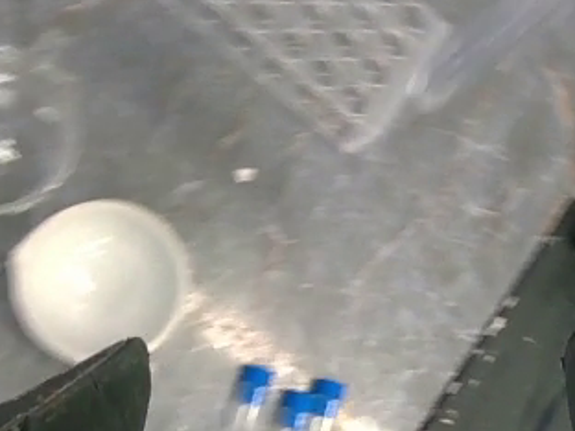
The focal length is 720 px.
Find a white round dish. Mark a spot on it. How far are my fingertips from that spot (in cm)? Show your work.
Where the fingertips would meet: pixel (355, 354), depth ~ 14.9 cm
White round dish: pixel (96, 277), depth ~ 29.0 cm
Ahead = object depth - fingertip depth = 29.0 - 14.9 = 14.1 cm
Right of the fingertips ~ -10.6 cm
Down from the fingertips ~ -1.3 cm
Total distance = sqrt(ahead**2 + right**2 + down**2) = sqrt(14.1**2 + (-10.6)**2 + (-1.3)**2) = 17.7 cm
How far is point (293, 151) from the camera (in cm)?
35.2
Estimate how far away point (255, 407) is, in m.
0.327
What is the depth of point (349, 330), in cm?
35.5
